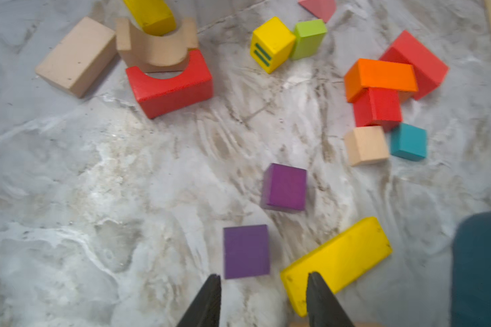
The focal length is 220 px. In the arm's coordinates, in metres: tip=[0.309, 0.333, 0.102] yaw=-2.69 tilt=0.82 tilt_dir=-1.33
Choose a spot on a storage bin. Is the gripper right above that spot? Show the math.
Storage bin: at (490, 271)
Going straight down, the gripper lands at: (248, 270)
Gap right in the picture ~ 0.182 m
Gap up in the picture ~ -0.002 m
Picture right, in the arm's axes = (cos(yaw), sin(yaw)) = (cos(-2.69), sin(-2.69)) = (-0.900, -0.436)
Picture up, in the arm's axes = (-sin(yaw), cos(yaw)) = (0.436, -0.900)
Move = gap right * picture right + gap up * picture up = 0.182 * (-0.900, -0.436) + (-0.002) * (0.436, -0.900) = (-0.165, -0.078) m
New position = tip + move = (0.309, 0.333) + (-0.165, -0.078) = (0.144, 0.255) m
Distance to move = sqrt((-0.165)**2 + (-0.078)**2) = 0.183 m
Lined up (within 0.02 m)? 0.183 >= 0.02, so no
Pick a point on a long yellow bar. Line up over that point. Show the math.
Long yellow bar: at (337, 260)
Going straight down, the gripper lands at: (248, 270)
Gap right in the picture ~ 0.071 m
Gap up in the picture ~ 0.004 m
Picture right, in the arm's axes = (cos(yaw), sin(yaw)) = (cos(-2.69), sin(-2.69)) = (-0.900, -0.436)
Picture up, in the arm's axes = (-sin(yaw), cos(yaw)) = (0.436, -0.900)
Move = gap right * picture right + gap up * picture up = 0.071 * (-0.900, -0.436) + 0.004 * (0.436, -0.900) = (-0.062, -0.035) m
New position = tip + move = (0.309, 0.333) + (-0.062, -0.035) = (0.247, 0.298) m
Distance to move = sqrt((-0.062)**2 + (-0.035)**2) = 0.071 m
Lined up already (within 0.02 m)? 0.071 >= 0.02, so no
